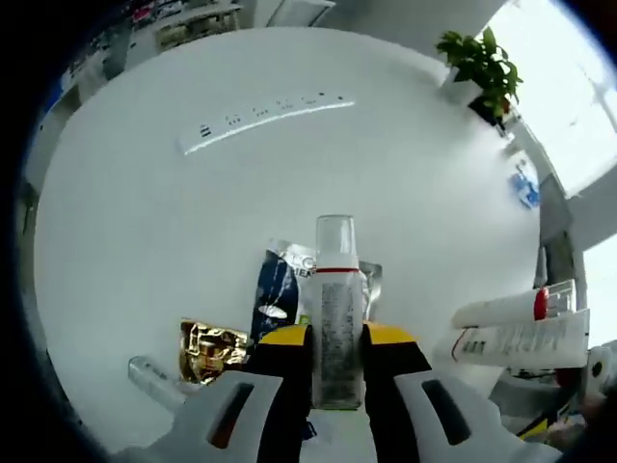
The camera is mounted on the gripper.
Where along the depth axis is the spot at 404,161, counting from the camera?
Around 28.2 cm
camera to the spot at 334,365 distance pls
Around 9.0 cm
From the camera, how far is the spot at 277,236?
Around 19.2 cm
What's the distance to the spot at 456,274 from the camera position?
Around 24.3 cm
the camera and the spot at 428,262 less than 9.6 cm apart? (Y/N)
N
Which is further into the scene, the spot at 431,205 or the spot at 455,148?
The spot at 455,148
